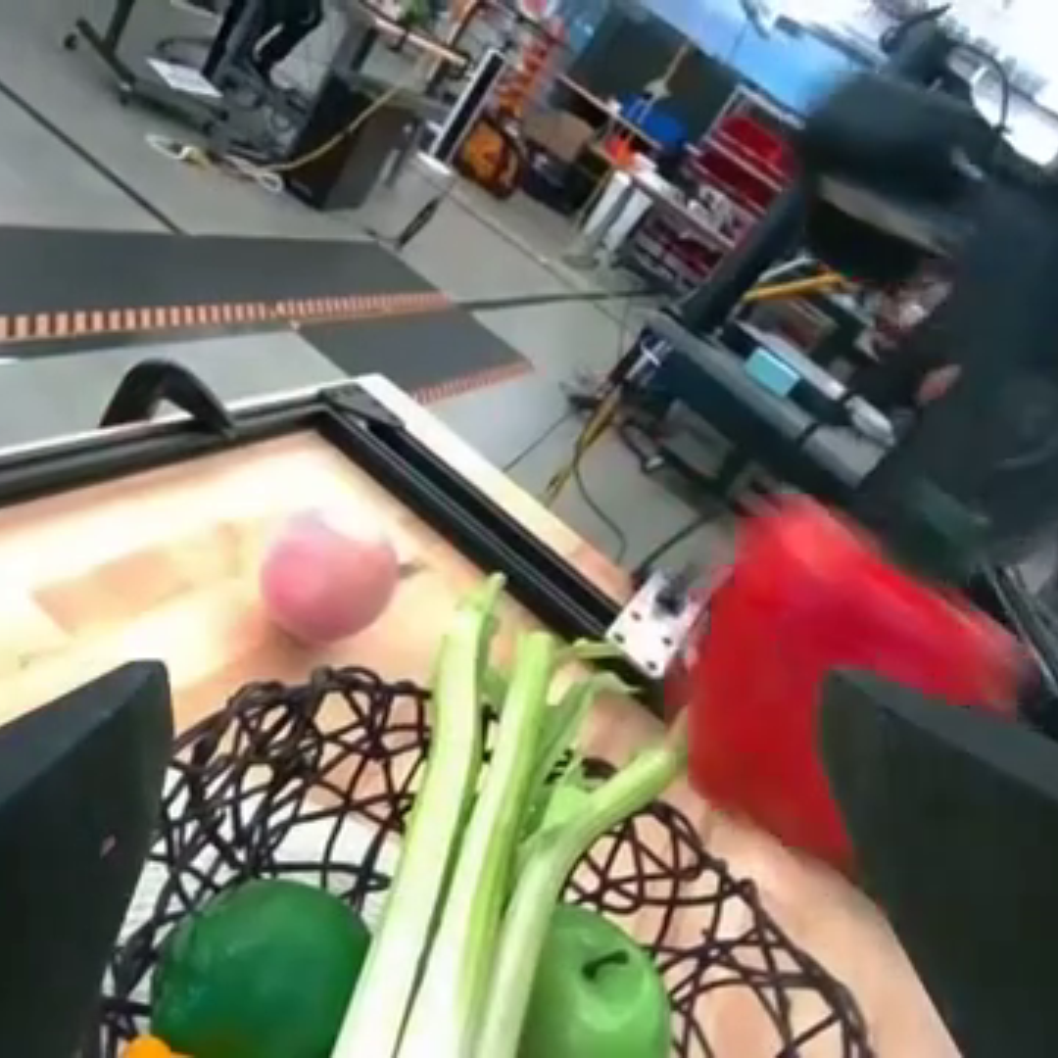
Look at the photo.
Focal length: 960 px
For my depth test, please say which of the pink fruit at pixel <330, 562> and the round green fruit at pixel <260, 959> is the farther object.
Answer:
the pink fruit
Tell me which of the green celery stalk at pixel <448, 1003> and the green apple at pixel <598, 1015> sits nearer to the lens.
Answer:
the green celery stalk
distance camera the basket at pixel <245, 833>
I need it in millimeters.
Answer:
~368 millimeters
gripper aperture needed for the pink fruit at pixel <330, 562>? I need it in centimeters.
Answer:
~7.0 centimeters
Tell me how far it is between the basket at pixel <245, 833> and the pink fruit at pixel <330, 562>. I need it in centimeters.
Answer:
~17.1 centimeters
